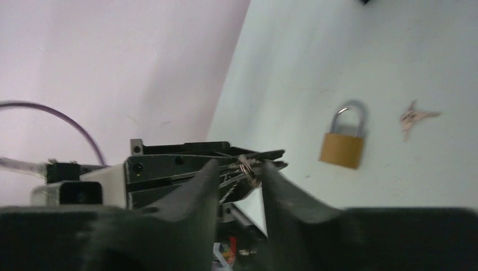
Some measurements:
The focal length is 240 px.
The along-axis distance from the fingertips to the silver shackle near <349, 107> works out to 21.1 centimetres.
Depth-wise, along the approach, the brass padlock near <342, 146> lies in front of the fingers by 14.9 centimetres.
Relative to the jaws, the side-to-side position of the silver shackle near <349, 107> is 18.1 centimetres to the right.
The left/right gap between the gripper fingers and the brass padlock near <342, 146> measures 16.2 centimetres to the right.
